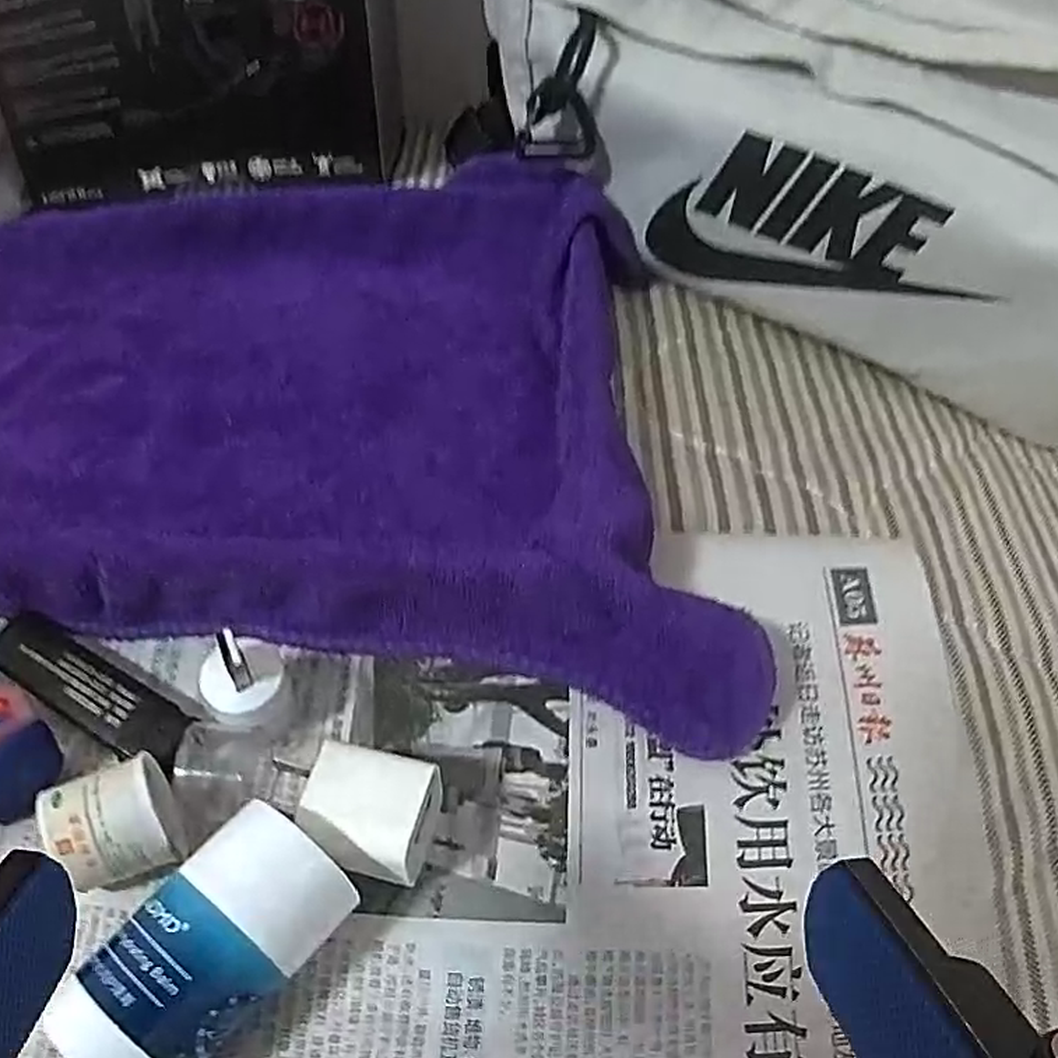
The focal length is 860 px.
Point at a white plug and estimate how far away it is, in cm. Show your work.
Location: (373, 802)
Edges: (301, 792), (433, 829)
Apparent size = √((433 - 301)² + (829 - 792)²) = 137 px
Physical size ≈ 3.2 cm
Distance = focal length × physical size / apparent size = 860 × 3.2 / 137 = 20.1 cm
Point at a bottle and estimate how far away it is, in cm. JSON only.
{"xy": [213, 946], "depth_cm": 16.8}
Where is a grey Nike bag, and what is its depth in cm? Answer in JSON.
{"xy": [910, 151], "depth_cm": 23.6}
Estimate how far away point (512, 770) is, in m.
0.23
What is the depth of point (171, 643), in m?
0.26
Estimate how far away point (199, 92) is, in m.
0.37
